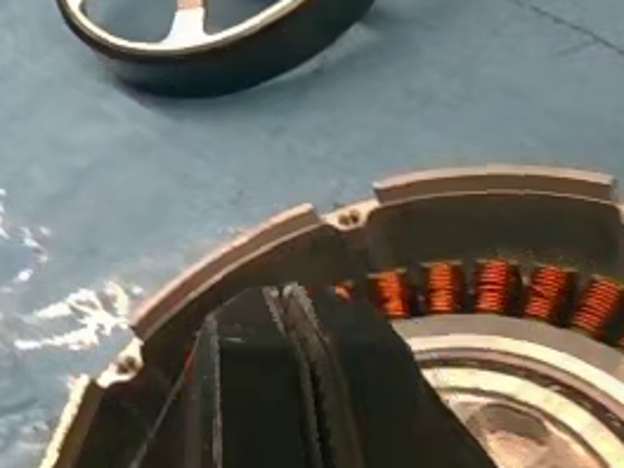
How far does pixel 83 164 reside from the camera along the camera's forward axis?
19.6cm

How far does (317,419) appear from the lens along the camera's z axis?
72 millimetres

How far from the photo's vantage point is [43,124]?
208 millimetres

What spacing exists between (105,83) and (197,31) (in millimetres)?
35

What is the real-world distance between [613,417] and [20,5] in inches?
7.43

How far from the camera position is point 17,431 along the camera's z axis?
159mm

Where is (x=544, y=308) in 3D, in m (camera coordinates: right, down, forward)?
(0.029, 0.009, 0.122)

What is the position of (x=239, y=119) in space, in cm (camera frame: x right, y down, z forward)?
(-1.5, -2.3, 19.0)

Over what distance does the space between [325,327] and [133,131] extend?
12.5 cm

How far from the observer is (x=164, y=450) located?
0.07 meters

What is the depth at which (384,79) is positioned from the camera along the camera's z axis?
0.19m

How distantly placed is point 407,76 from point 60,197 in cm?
7.5

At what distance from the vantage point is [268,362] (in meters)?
0.08

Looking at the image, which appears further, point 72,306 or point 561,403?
point 72,306

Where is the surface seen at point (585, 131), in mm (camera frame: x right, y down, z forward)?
(45, -17, 164)

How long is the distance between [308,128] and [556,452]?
88mm

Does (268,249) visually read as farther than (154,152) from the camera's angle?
No

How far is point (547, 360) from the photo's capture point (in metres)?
0.12

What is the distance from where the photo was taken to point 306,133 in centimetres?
18.3

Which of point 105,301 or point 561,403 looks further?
point 105,301

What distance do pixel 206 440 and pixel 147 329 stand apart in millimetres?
54
